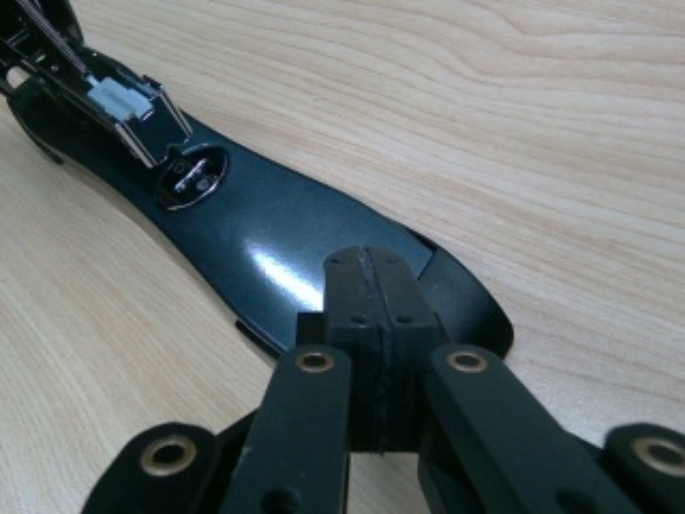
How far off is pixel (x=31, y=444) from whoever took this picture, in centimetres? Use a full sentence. The depth of pixel (x=31, y=444) is 13 centimetres.
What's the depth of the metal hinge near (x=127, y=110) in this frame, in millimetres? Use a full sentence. In this image, the depth of the metal hinge near (x=127, y=110) is roughly 136 millimetres.
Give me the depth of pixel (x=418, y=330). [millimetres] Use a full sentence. The estimated depth of pixel (x=418, y=330) from the camera is 75 millimetres.
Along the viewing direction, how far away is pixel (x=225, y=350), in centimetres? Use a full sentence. The distance from the camera to pixel (x=225, y=350) is 13 centimetres.
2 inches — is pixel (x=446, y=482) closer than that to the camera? No.
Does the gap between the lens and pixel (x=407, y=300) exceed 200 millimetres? No.
